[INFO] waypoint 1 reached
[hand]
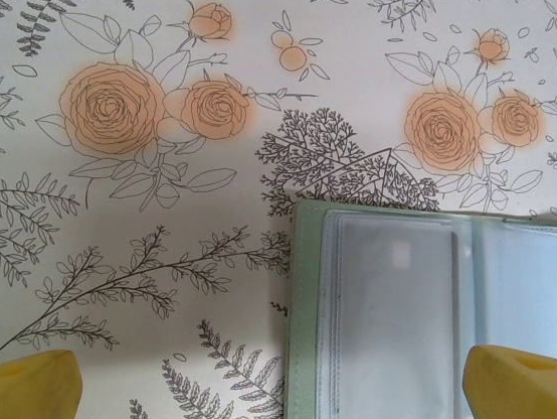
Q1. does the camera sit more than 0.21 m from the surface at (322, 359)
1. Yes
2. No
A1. 2

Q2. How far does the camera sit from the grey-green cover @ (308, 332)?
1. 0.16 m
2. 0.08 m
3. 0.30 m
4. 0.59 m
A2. 1

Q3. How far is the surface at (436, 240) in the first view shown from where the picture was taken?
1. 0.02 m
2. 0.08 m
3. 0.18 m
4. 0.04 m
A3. 3

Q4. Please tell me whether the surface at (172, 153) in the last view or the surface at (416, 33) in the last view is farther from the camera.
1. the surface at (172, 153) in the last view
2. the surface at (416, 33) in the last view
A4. 2

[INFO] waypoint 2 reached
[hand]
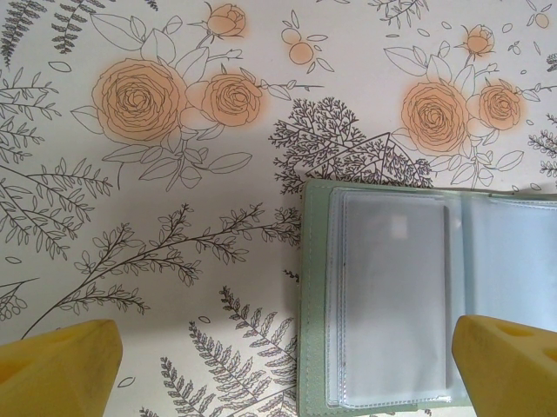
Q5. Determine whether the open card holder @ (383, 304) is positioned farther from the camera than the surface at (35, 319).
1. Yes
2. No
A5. 1

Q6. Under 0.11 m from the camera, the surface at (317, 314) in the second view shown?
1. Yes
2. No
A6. 2

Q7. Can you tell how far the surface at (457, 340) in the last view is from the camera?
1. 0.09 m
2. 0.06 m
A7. 1

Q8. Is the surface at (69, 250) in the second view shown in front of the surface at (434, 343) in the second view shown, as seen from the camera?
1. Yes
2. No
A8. 1

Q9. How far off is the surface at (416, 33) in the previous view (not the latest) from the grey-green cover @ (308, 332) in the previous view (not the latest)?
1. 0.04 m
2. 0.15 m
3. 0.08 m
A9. 2

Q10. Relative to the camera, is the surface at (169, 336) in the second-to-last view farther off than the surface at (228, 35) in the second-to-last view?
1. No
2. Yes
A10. 1

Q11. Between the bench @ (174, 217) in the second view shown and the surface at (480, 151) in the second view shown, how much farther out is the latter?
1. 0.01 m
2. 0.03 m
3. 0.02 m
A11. 2

